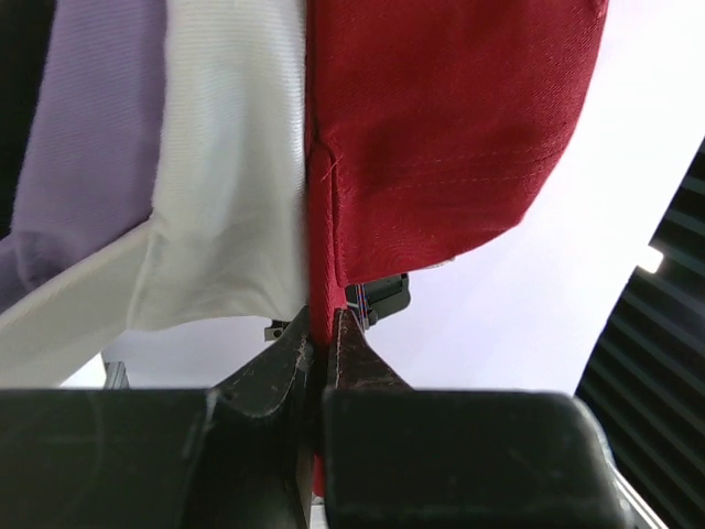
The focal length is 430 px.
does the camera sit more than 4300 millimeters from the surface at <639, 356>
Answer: No.
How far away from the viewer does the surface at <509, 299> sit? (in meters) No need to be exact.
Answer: 0.80 meters.
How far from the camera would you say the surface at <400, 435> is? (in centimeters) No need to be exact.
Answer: 3 centimeters.
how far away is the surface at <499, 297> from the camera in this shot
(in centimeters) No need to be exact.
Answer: 79 centimeters.
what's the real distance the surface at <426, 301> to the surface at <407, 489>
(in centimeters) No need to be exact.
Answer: 74 centimeters.
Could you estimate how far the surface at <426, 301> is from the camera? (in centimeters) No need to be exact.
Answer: 76 centimeters.
